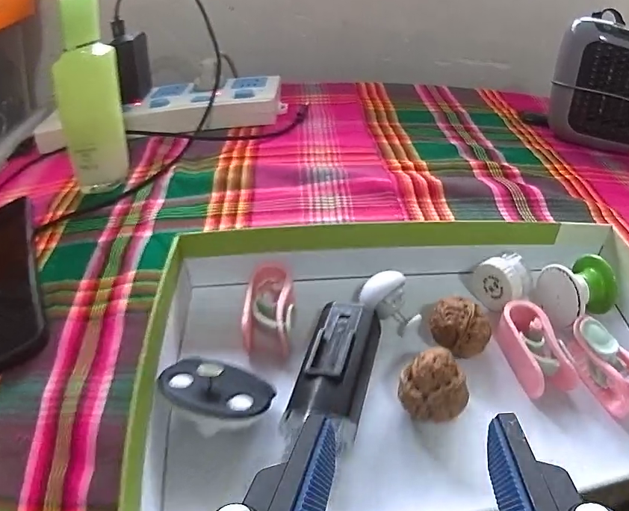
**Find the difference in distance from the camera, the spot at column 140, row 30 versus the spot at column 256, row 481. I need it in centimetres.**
43.6 centimetres

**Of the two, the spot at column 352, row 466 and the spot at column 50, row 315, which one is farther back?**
the spot at column 50, row 315

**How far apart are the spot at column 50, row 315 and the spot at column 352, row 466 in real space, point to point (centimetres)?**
18.9 centimetres

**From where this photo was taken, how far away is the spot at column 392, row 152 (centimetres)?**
36.7 centimetres

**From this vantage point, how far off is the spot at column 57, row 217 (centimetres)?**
31.1 centimetres

